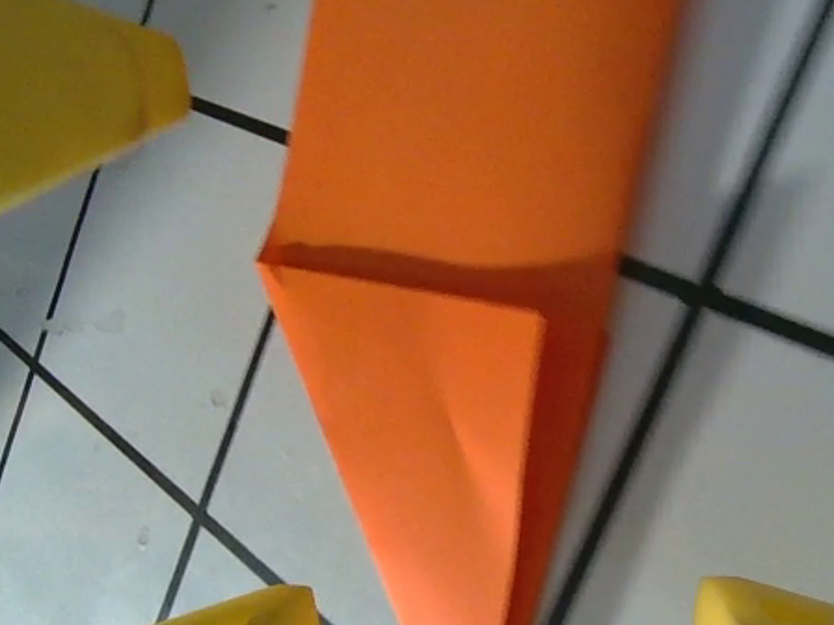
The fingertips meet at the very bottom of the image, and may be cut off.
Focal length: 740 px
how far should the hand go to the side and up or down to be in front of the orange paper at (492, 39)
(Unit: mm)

left: 1 and up: 62

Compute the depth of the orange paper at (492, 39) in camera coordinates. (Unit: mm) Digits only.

153

